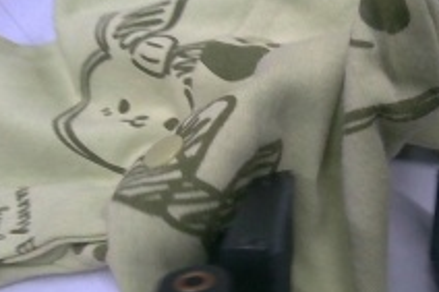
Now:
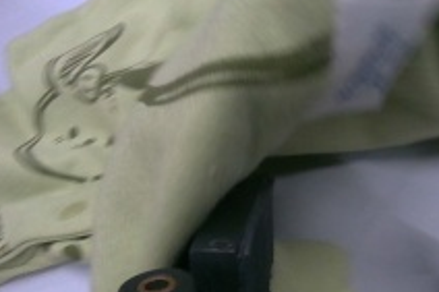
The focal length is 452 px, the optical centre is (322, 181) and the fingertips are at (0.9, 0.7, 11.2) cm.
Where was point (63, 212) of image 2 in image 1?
[104, 208]
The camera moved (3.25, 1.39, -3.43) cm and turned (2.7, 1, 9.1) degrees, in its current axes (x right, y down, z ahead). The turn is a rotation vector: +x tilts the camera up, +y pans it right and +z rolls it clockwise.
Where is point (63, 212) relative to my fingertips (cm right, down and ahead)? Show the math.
In image 1: (104, 208)
Lens distortion: small
Corrected for the turn = (104, 208) rotated by (-2.7, -1, -9.1) degrees = (102, 265)
Parallax in y = 265 − 212 = 53 px
Pixels from centre = 265 − 181 = 84 px
Depth = (focal length × move down − pixels from centre × move ahead) / parallax = (452 × 1.39 − 84 × (-3.43)) / 53 = (628.28 − (-288.12)) / 53 = 916.4 / 53 = 17.3 cm
Right of the camera = (x − centre x) × depth / focal length = (63 − 322) × 17.3 / 452 = -9.9 cm
Down from the camera = (y − centre y) × depth / focal length = (212 − 181) × 17.3 / 452 = 1.2 cm
From the fingertips = (right, down, depth) − fingertips = (-9.9, 1.2, 17.3) − (0.9, 0.7, 11.2) = (-10.8, 0.5, 6.1) cm
Between the fingers? no
